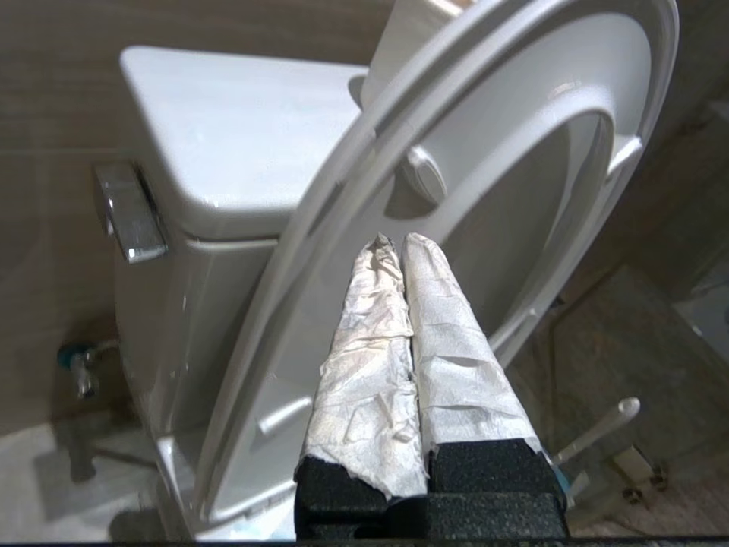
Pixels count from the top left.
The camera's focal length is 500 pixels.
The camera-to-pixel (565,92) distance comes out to 0.295 metres.
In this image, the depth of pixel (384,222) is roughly 0.277 metres.
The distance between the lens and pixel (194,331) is 0.372 metres.
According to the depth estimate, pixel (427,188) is 0.273 metres from the camera.
